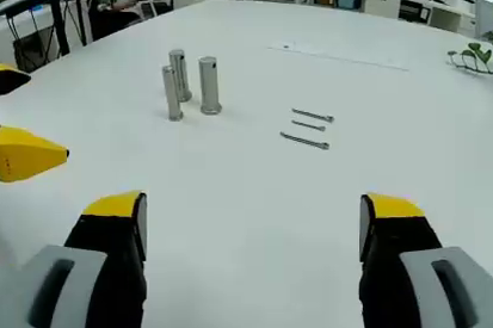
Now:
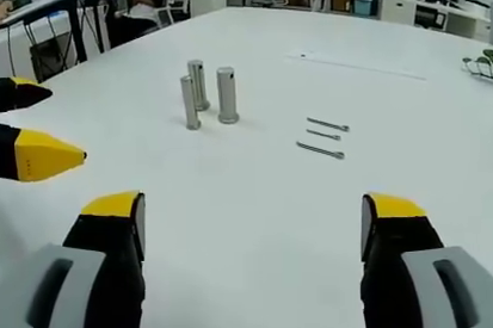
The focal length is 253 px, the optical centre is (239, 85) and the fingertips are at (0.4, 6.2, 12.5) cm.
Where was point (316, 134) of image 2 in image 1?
[301, 125]
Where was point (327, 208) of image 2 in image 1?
[314, 199]
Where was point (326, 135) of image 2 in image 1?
[311, 126]
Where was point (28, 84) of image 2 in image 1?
[8, 70]
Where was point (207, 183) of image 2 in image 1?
[191, 174]
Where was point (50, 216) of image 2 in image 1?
[35, 215]
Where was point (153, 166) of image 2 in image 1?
[137, 158]
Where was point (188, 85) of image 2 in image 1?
[169, 75]
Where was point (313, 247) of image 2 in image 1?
[302, 239]
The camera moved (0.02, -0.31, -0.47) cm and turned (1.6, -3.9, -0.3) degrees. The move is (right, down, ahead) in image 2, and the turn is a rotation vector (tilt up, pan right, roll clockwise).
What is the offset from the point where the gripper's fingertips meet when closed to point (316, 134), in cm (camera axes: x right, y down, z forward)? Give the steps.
Match in image 1: (301, 125)
Lens distortion: small
Without the rotation = (301, 125) rotated by (-1.6, 3.9, 0.3) degrees = (320, 134)
Parallax in x = 320 - 316 = 4 px, too small to triangulate
Depth ≈ 27.1 cm
Right of the camera ≈ 8.5 cm
Down from the camera ≈ 5.5 cm
Offset = (right, down, depth) - fingertips = (8.5, 5.5, 27.1) - (0.4, 6.2, 12.5) = (8.1, -0.7, 14.6) cm
Between the fingers? no
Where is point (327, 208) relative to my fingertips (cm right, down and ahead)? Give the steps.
Match in image 1: (314, 199)
Lens distortion: too large to triangulate
Depth ≈ 17.9 cm
Right of the camera ≈ 7.1 cm
Down from the camera ≈ 10.0 cm
Offset = (right, down, depth) - fingertips = (7.1, 10.0, 17.9) - (0.4, 6.2, 12.5) = (6.7, 3.8, 5.4) cm
Between the fingers? no
